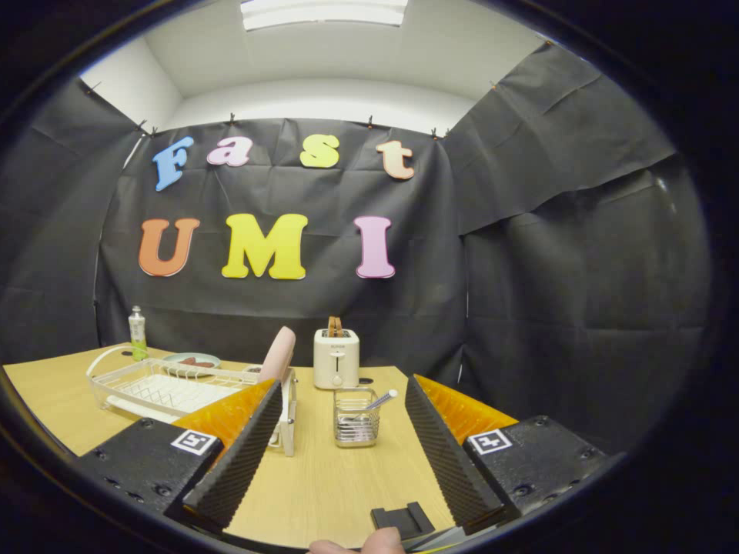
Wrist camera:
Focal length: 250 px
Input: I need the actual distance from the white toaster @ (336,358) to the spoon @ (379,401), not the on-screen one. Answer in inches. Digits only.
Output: 12
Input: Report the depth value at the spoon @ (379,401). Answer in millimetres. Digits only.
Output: 327
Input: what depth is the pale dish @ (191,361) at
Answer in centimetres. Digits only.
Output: 62
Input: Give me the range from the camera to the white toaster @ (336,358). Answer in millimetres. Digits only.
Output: 607
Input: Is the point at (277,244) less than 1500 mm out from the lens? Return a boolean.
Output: True
